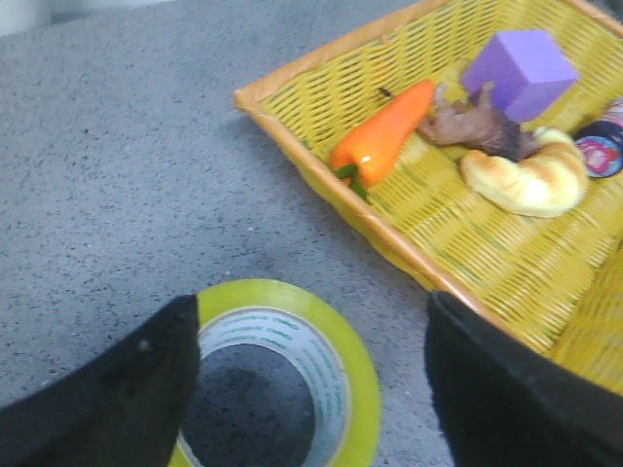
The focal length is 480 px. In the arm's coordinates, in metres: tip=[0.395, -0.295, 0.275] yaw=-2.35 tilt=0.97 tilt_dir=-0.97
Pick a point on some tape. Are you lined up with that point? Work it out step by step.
Tape: at (274, 315)
Where the gripper would land if lowered vertically: (212, 445)
Error right in the picture ≈ 0.018 m
Error up in the picture ≈ 0.056 m
Picture right, in the arm's axes = (cos(yaw), sin(yaw)) = (cos(-2.35), sin(-2.35)) = (-0.703, -0.711)
Picture up, in the arm's axes = (-sin(yaw), cos(yaw)) = (0.711, -0.703)
Move = error right × picture right + error up × picture up = 0.018 × (-0.703, -0.711) + 0.056 × (0.711, -0.703) = (0.027, -0.052) m
Goal = tip + move = (0.395, -0.295) + (0.027, -0.052) = (0.422, -0.347) m
Length of the move = √(0.027² + (-0.052)²) = 0.059 m
Lined up (within 0.02 m)? 0.059 ≥ 0.02, so no
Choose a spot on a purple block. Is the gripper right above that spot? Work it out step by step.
Purple block: at (527, 63)
Where the gripper would land if lowered vertically: (212, 445)
Error right in the picture ≈ 0.213 m
Error up in the picture ≈ 0.294 m
Picture right, in the arm's axes = (cos(yaw), sin(yaw)) = (cos(-2.35), sin(-2.35)) = (-0.703, -0.711)
Picture up, in the arm's axes = (-sin(yaw), cos(yaw)) = (0.711, -0.703)
Move = error right × picture right + error up × picture up = 0.213 × (-0.703, -0.711) + 0.294 × (0.711, -0.703) = (0.059, -0.358) m
Goal = tip + move = (0.395, -0.295) + (0.059, -0.358) = (0.454, -0.653) m
Length of the move = √(0.059² + (-0.358)²) = 0.363 m
Lined up (within 0.02 m)? 0.363 ≥ 0.02, so no
